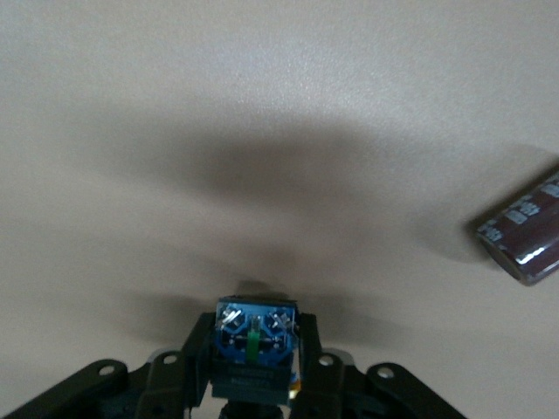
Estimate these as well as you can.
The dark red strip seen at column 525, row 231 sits 5.1 inches from the camera.
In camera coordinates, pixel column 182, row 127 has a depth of 5.9 inches.
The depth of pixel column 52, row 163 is 6.2 inches.
